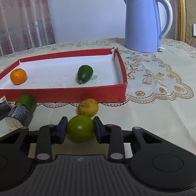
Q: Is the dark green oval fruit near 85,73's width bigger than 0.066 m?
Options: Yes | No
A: No
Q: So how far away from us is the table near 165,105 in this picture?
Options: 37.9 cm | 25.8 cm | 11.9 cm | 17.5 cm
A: 17.5 cm
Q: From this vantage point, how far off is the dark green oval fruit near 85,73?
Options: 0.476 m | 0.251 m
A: 0.251 m
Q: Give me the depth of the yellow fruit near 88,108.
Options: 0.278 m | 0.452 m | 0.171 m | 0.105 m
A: 0.171 m
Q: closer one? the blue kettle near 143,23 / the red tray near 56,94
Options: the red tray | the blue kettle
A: the red tray
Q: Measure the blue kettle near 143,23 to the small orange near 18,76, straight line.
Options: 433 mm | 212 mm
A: 433 mm
